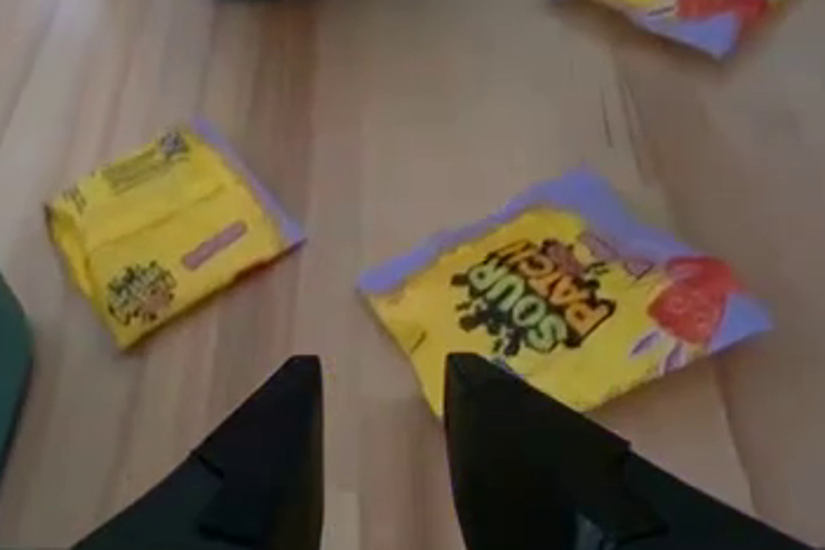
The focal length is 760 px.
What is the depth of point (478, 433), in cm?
8.7
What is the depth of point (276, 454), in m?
0.074
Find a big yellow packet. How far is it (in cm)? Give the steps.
Location: (165, 224)
Edges: (73, 281), (251, 175)
Apparent size = sqrt((251 - 73)**2 + (281 - 175)**2) = 207 px
Actual size ~ 7.2 cm
Distance = focal length * actual size / apparent size = 760 * 7.2 / 207 = 26.4 cm
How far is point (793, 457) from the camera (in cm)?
17.6
